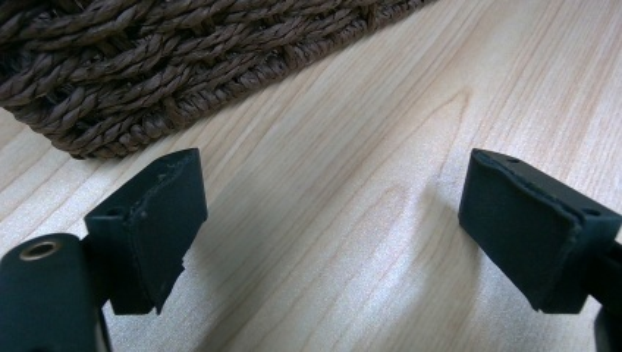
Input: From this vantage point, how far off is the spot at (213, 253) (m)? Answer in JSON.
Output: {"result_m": 0.098}
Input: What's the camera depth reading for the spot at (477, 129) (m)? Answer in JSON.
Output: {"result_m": 0.117}
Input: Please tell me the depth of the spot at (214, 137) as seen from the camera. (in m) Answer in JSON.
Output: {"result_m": 0.115}
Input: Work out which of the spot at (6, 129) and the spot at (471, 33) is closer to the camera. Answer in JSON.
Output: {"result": "spot at (6, 129)"}
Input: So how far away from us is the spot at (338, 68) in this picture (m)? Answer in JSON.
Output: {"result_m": 0.128}
